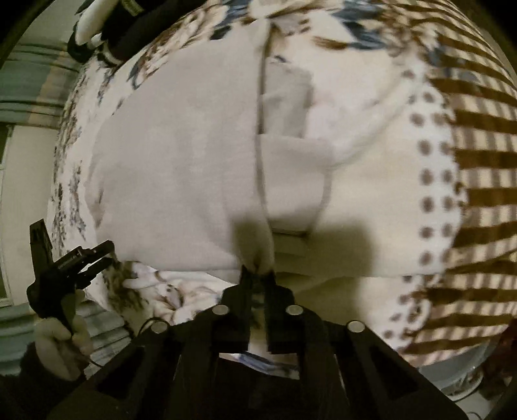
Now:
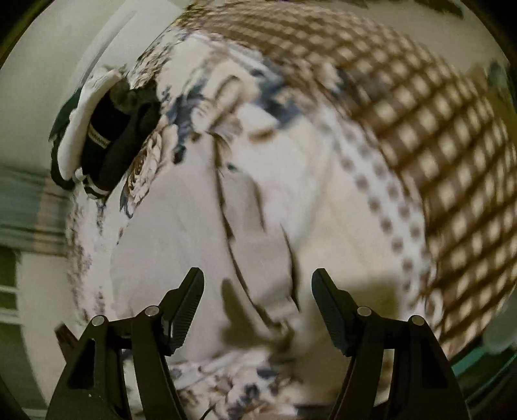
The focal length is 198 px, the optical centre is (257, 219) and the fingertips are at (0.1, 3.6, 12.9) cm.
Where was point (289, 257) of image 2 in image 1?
[324, 181]
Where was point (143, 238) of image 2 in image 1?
[143, 111]
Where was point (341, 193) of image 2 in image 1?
[399, 143]
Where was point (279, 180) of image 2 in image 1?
[335, 94]
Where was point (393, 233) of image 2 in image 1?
[429, 217]
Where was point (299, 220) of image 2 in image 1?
[343, 145]
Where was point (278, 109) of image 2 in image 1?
[359, 29]
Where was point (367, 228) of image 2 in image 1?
[409, 196]
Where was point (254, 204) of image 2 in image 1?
[300, 103]
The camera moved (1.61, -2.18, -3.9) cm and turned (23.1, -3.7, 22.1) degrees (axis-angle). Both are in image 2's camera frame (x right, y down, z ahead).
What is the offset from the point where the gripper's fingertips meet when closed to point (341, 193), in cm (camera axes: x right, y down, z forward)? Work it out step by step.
Match in image 1: (399, 143)
Lens distortion: too large to triangulate
Estimated depth ≈ 15.6 cm
Right of the camera ≈ 7.1 cm
Down from the camera ≈ -2.2 cm
From the fingertips = (right, down, depth) − fingertips = (7.1, -2.2, 15.6) − (0.1, 3.6, 12.9) = (7.0, -5.8, 2.7) cm
Between the fingers? no
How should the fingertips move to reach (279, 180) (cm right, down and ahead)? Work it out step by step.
Match in image 1: (335, 94)
Lens distortion: too large to triangulate
Estimated depth ≈ 18.8 cm
Right of the camera = (x − centre x) × depth ÷ focal length = (279 − 257) × 18.8 ÷ 198 = 2.1 cm
Down from the camera = (y − centre y) × depth ÷ focal length = (180 − 219) × 18.8 ÷ 198 = -3.7 cm
From the fingertips = (right, down, depth) − fingertips = (2.1, -3.7, 18.8) − (0.1, 3.6, 12.9) = (2.0, -7.3, 5.9) cm
Between the fingers? no
